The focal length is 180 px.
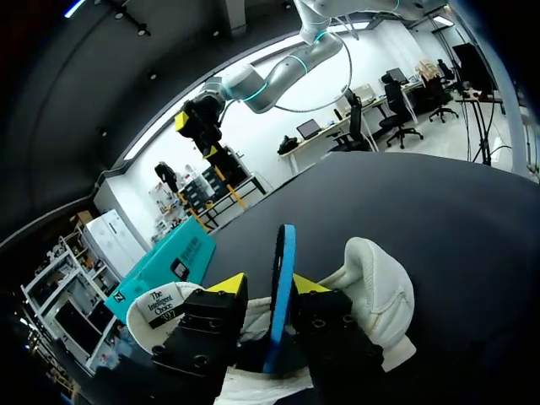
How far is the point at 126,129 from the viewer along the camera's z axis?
2.367 metres

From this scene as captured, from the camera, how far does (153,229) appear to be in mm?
3102

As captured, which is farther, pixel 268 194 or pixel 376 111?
pixel 376 111

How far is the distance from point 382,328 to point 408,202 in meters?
0.265

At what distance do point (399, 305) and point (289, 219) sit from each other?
424mm

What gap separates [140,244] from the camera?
8.679 feet

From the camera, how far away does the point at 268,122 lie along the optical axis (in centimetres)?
288.2

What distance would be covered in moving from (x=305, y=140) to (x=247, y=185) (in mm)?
1234

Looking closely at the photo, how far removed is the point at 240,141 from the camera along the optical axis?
2952 mm

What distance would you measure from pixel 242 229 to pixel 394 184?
1.749ft

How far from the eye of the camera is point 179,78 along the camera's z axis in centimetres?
223.3

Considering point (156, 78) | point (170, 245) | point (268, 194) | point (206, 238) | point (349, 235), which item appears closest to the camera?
point (349, 235)

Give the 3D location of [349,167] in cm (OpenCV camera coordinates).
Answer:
(27.4, -13.3, 54.8)

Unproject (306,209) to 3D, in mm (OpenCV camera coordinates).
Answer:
(105, 7, 481)

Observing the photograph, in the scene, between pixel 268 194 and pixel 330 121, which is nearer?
pixel 268 194

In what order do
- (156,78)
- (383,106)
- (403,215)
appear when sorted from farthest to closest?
(383,106), (156,78), (403,215)

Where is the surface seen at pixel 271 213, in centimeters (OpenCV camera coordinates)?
(1.0, 2.4, 62.5)

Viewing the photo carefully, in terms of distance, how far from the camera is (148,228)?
3.003m

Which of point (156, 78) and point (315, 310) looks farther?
point (156, 78)

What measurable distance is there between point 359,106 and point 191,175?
2993mm

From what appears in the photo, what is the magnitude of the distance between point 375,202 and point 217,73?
317.1 centimetres

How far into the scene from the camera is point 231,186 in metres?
2.582

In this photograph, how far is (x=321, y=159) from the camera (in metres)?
0.873
